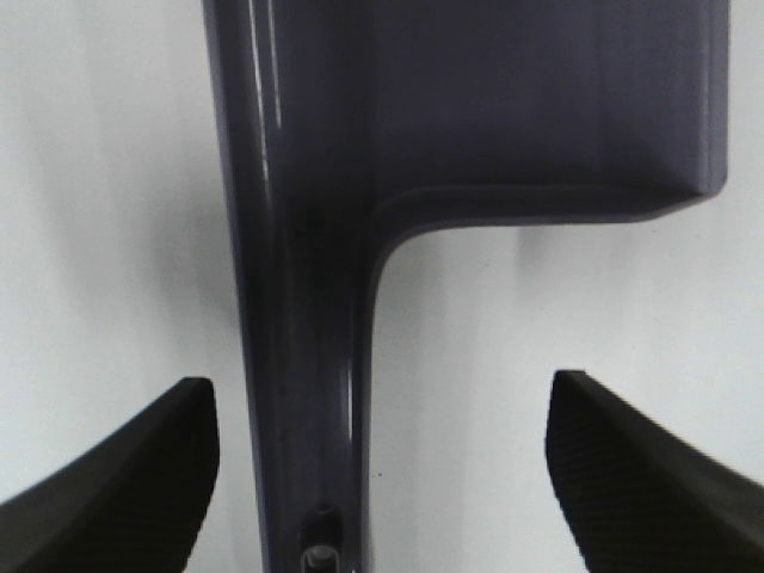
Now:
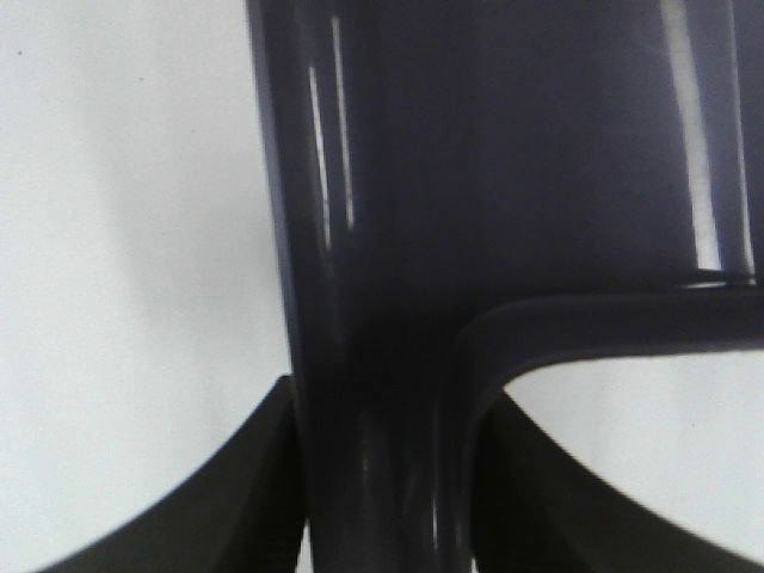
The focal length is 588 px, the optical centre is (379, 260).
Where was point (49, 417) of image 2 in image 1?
out of view
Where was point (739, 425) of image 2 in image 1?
[676, 337]
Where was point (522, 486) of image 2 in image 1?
on the gripper
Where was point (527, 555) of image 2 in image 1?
on the gripper
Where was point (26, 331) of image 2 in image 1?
out of view
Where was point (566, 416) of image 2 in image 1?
[500, 328]
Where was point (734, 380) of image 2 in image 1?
[675, 289]
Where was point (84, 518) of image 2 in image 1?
out of view
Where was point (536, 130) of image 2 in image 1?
out of view
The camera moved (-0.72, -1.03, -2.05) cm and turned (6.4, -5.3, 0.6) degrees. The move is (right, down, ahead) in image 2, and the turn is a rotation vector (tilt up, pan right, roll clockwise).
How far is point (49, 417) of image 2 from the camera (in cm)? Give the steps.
In image 1: out of view, so can't triangulate
Depth by eye ≈ 18.9 cm
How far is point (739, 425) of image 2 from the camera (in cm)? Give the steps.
In image 1: (676, 337)
Lens distortion: small
With the camera's turn undone = (676, 337) rotated by (-6.4, 5.3, -0.6) degrees = (757, 408)
Parallax in x = 757 − 739 = 18 px
Pixels from centre = 757 − 379 = 378 px
Depth = (focal length × move right − pixels from centre × move ahead) ÷ parallax = (588 × (-0.72) − 378 × (-2.05)) ÷ 18 = (-423.36 − (-774.9)) ÷ 18 = 351.54 ÷ 18 = 19.5 cm
